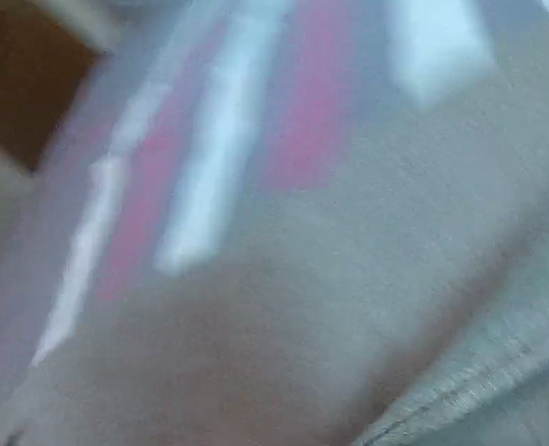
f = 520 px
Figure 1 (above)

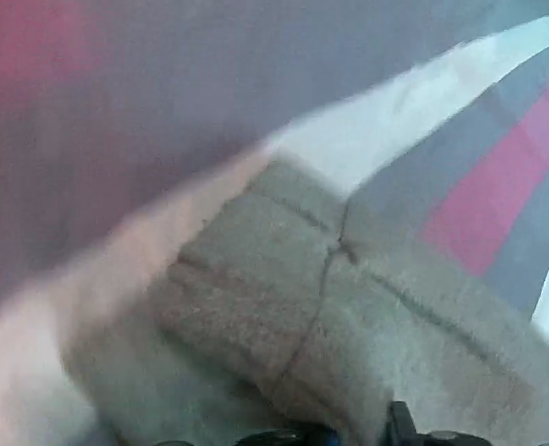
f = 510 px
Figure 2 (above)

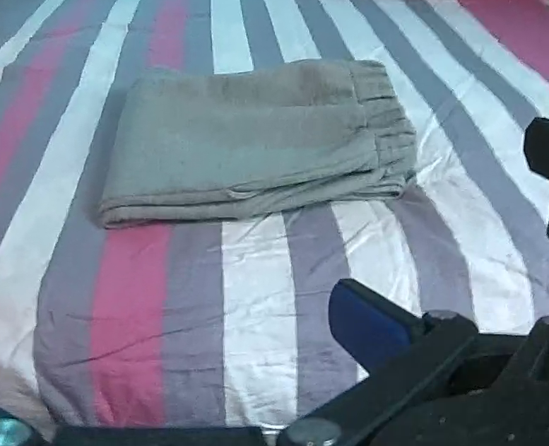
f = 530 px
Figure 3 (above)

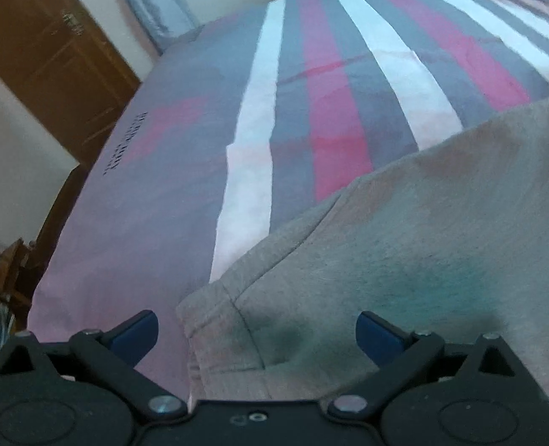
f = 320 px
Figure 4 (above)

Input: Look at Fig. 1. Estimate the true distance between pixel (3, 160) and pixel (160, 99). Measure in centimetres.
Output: I get 216.0 centimetres.
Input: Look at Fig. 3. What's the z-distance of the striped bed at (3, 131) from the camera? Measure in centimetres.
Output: Roughly 62.5 centimetres from the viewpoint.
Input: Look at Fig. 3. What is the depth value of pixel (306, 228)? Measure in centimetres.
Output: The camera is 47.3 centimetres from pixel (306, 228).
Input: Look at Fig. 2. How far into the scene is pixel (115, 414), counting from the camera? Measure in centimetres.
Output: 17.9 centimetres or so.
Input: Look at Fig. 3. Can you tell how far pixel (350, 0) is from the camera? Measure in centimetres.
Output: Maybe 93.5 centimetres.
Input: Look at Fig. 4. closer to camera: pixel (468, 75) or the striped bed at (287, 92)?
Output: I'd say pixel (468, 75).
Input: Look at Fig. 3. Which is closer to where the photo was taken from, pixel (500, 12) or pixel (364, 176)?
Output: It looks like pixel (364, 176) is nearer.
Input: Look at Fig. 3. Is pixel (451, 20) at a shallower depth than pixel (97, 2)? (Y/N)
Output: Y
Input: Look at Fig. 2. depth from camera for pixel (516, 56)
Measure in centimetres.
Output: It's 62.2 centimetres away.
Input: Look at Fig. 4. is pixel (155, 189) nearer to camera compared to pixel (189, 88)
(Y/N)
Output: Y
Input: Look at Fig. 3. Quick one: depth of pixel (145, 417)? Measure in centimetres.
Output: About 35.8 centimetres.
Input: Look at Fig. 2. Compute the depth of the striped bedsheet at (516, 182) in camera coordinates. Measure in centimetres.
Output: 42.2 centimetres.
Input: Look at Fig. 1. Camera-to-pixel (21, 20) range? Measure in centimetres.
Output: The camera is 179.7 centimetres from pixel (21, 20).
